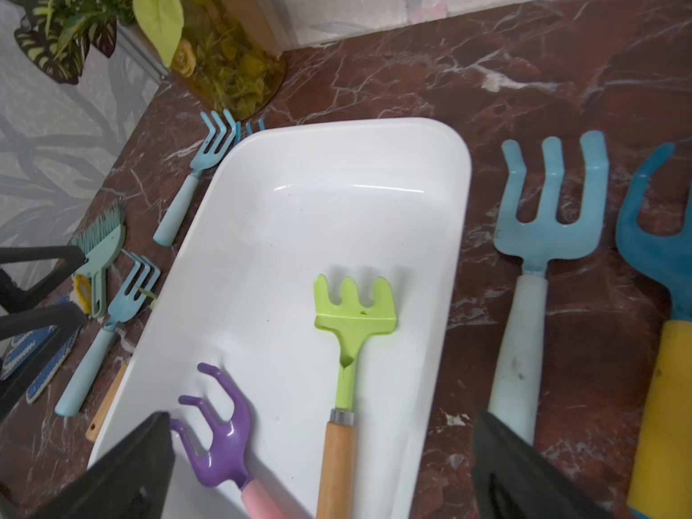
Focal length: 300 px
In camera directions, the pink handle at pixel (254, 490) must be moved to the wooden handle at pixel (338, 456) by 6.4 centimetres right, 3.7 centimetres up and 1.9 centimetres back.
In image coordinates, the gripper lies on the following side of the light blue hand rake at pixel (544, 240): left.
